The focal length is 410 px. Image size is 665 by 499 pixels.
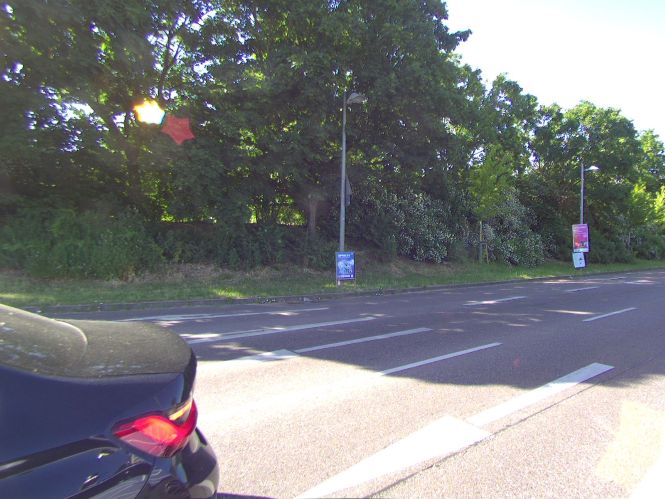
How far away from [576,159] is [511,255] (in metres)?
13.5

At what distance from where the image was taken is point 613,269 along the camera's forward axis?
24917 mm

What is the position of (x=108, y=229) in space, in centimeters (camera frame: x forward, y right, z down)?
(1316, -697, -61)

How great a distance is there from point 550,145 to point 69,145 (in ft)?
88.2

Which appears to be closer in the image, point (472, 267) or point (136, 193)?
point (136, 193)

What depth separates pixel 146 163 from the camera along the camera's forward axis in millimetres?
12129

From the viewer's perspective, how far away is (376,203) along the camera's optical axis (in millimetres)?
19921

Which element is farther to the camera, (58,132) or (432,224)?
(432,224)

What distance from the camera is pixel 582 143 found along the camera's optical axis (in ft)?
84.7

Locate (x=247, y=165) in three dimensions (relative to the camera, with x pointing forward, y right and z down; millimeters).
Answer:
(13802, -2798, -2681)

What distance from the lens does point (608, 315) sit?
8799 mm

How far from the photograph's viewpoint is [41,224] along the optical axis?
41.4 feet

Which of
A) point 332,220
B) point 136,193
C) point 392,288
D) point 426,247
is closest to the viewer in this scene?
point 392,288

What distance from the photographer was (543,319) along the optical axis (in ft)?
27.8

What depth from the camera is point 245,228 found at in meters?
16.9

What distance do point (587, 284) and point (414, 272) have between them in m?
6.90

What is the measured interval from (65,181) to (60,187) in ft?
1.34

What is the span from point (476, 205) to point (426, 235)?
22.7ft

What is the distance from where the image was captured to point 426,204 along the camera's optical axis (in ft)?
79.7

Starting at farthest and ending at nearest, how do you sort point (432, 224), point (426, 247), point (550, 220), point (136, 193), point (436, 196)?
point (550, 220)
point (436, 196)
point (432, 224)
point (426, 247)
point (136, 193)

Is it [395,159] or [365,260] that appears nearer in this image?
[395,159]

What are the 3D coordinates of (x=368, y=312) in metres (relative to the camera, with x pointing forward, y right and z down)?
(9.43, 0.84, 1.39)

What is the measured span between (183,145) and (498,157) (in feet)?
61.4
